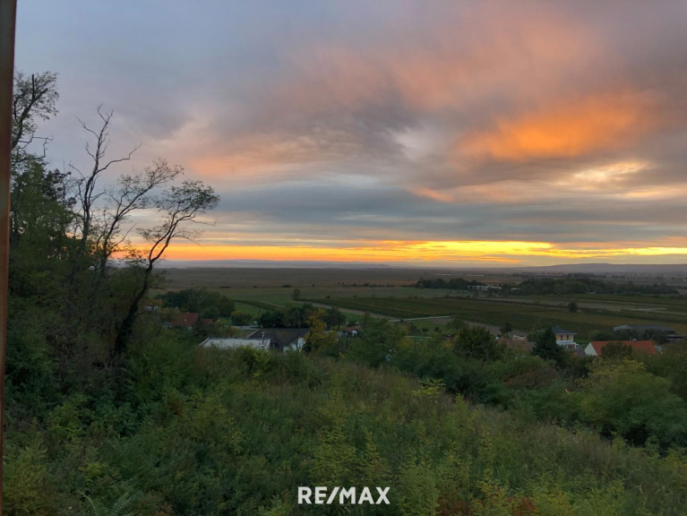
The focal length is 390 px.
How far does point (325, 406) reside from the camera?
7285mm

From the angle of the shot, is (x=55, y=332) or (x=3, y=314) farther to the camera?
(x=55, y=332)

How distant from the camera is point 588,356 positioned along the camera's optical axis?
2936cm

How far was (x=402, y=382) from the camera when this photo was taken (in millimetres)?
10039

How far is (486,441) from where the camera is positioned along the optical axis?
582 centimetres

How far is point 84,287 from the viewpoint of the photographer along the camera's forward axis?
8.63m

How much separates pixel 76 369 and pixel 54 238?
327cm

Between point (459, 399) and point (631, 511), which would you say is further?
point (459, 399)

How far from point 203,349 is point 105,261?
327cm

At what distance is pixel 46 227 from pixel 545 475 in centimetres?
1026

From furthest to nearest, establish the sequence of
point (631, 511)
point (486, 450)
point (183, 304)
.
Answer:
point (183, 304), point (486, 450), point (631, 511)

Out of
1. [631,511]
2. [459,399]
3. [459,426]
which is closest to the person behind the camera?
[631,511]

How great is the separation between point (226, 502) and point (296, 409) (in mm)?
2955

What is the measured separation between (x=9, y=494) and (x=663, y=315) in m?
63.3

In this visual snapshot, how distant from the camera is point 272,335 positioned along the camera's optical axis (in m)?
28.6

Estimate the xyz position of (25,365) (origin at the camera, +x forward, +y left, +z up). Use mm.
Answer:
(6445, 5316, -1804)

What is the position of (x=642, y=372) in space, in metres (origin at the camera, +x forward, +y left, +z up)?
(12.54, -9.73, -3.71)

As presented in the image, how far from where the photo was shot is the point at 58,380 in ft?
22.5

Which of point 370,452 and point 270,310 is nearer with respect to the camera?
point 370,452

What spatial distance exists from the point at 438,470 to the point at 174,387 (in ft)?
17.3

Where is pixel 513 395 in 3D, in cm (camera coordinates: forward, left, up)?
(1314, -580, -469)

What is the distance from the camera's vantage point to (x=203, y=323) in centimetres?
1290

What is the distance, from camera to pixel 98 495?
13.1ft
